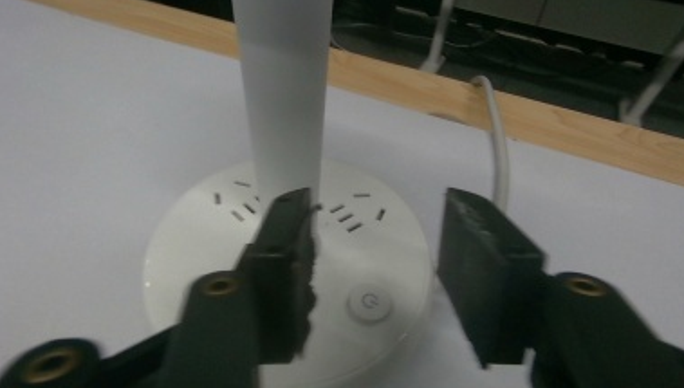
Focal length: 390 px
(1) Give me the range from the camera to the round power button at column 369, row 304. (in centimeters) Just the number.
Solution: 14.3
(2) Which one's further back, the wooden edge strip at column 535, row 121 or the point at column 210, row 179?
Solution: wooden edge strip at column 535, row 121
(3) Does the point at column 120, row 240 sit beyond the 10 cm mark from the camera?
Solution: yes
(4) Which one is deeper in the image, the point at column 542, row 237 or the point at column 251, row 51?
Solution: point at column 542, row 237
